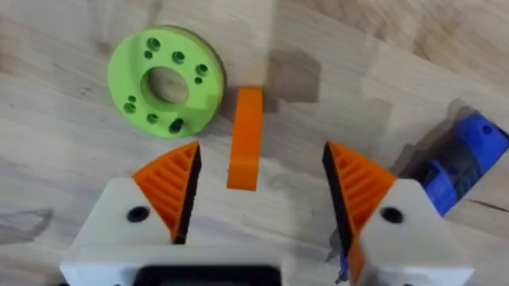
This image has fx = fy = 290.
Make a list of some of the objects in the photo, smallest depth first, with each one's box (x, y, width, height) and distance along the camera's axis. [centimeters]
1. orange plastic block: [227, 87, 35, 104]; 19.0 cm
2. green plastic disc: [108, 27, 117, 110]; 21.0 cm
3. blue tool: [410, 114, 99, 102]; 23.4 cm

